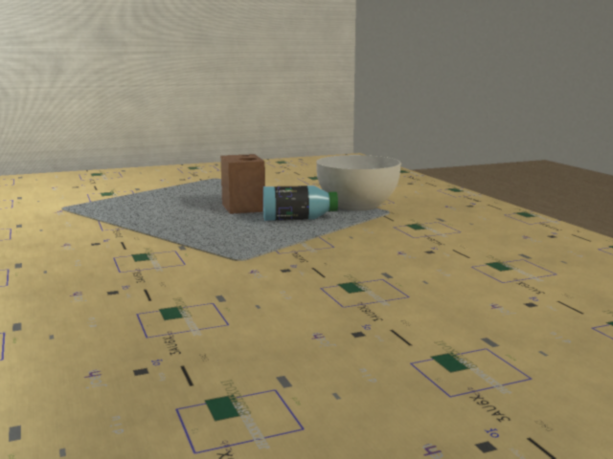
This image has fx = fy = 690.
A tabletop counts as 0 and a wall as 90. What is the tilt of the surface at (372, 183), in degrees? about 81 degrees
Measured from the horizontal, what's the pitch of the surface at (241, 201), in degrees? about 90 degrees
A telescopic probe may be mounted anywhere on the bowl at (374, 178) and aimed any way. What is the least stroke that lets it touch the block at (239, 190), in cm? about 8 centimeters
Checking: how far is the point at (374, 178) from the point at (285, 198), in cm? about 14 centimeters
